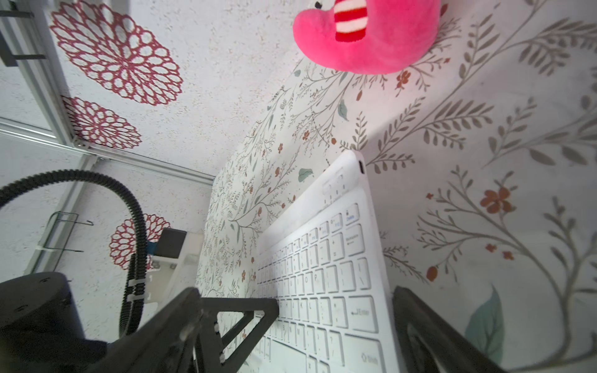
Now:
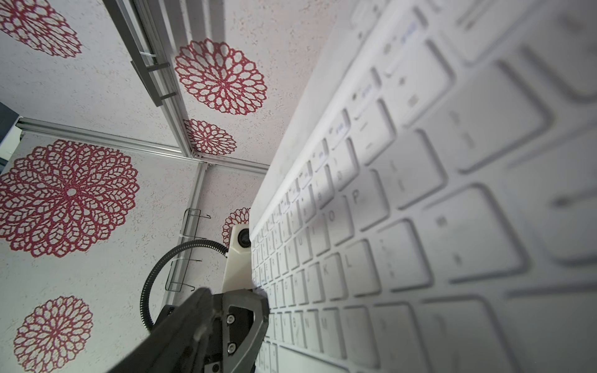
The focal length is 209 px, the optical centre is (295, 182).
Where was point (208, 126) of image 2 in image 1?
[101, 110]
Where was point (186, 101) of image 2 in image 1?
[67, 73]
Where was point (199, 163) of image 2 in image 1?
[84, 155]
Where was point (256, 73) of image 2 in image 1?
[169, 61]
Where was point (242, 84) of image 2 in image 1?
[152, 70]
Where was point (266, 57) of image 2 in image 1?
[183, 47]
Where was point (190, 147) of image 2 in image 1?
[70, 132]
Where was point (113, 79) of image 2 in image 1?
out of view
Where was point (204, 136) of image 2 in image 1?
[94, 122]
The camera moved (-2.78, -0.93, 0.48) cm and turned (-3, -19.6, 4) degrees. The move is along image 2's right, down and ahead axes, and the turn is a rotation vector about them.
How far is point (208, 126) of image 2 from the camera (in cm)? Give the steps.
Match in image 1: (101, 110)
Lens distortion: small
Without the rotation = (101, 110) rotated by (3, 19.6, -4) degrees = (200, 123)
Disparity in x = 200 - 208 = -8 px, too small to triangulate
Depth ≈ 65.6 cm
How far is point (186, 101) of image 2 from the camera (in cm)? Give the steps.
Match in image 1: (67, 73)
Lens distortion: small, but non-square pixels can throw off triangulation
Depth ≈ 56.5 cm
